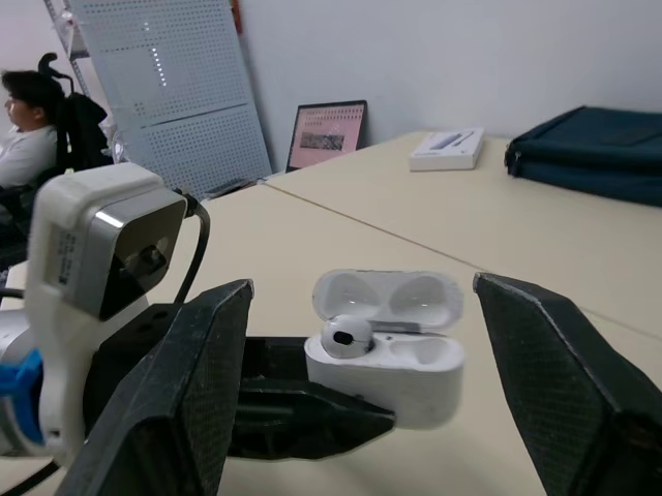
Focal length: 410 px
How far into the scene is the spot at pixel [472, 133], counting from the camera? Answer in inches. Roughly 27.3 inches.
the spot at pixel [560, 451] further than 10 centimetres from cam Nope
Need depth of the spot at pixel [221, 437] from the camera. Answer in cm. The depth is 7.4 centimetres.
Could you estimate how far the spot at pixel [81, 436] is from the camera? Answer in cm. Its depth is about 14.2 centimetres.
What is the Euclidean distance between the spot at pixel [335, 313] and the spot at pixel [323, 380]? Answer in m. Around 0.022 metres, point to point.
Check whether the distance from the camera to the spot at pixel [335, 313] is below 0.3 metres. Yep
